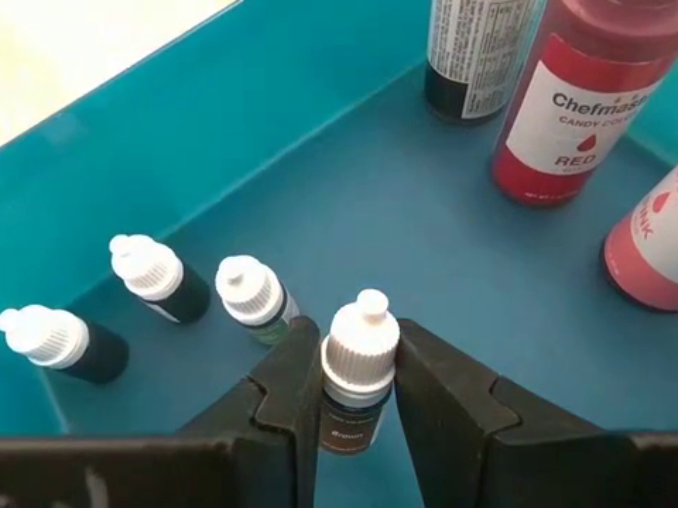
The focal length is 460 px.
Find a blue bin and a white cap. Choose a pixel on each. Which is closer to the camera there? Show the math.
Blue bin: at (262, 147), depth ≈ 18.6 cm
White cap: at (45, 332), depth ≈ 13.2 cm
Compare the depths: 13.2 < 18.6
Closer: white cap
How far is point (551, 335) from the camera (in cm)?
15.2
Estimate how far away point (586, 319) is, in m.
0.152
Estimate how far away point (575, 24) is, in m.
0.108
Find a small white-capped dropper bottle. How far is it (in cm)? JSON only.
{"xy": [359, 345], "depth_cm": 9.1}
